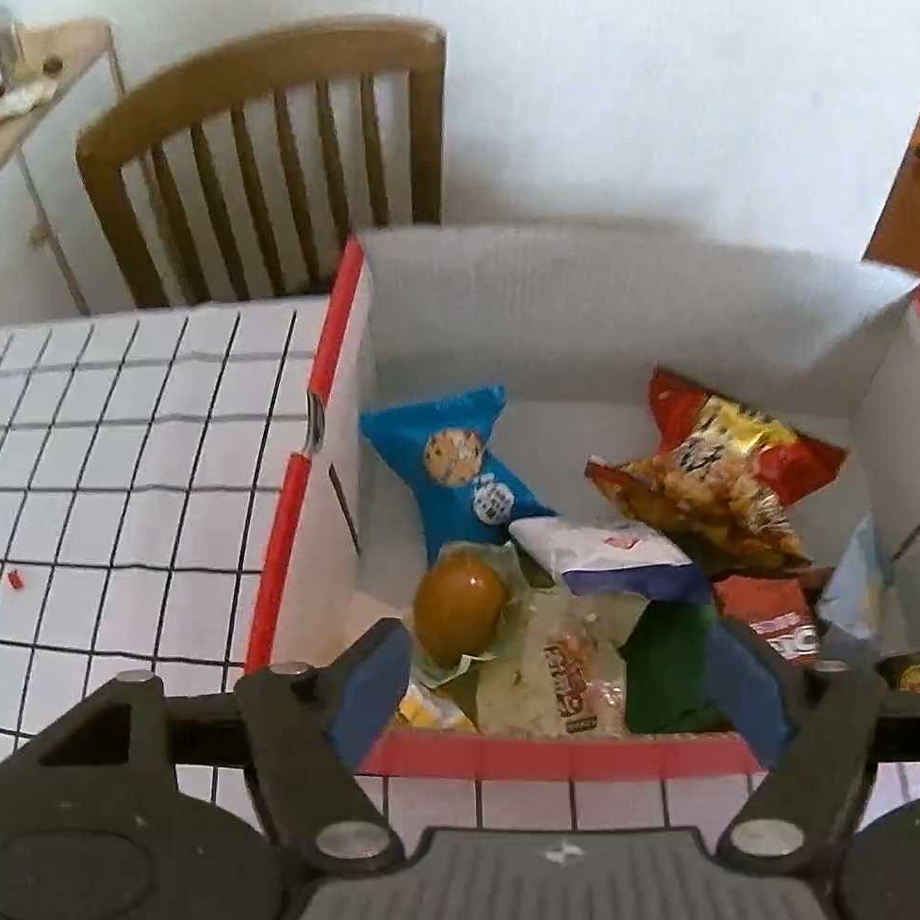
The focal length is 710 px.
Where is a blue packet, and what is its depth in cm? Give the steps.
Position in the image: (435, 445)
Edges: (429, 401), (485, 543)
Apparent size = sqrt((485 - 429)^2 + (543 - 401)^2) = 153 px
True size ≈ 6.9 cm
Distance from the camera = focal length * true size / apparent size = 710 * 6.9 / 153 = 32.0 cm
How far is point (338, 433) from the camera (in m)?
0.270
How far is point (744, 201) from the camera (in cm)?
115.6
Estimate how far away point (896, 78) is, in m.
0.956
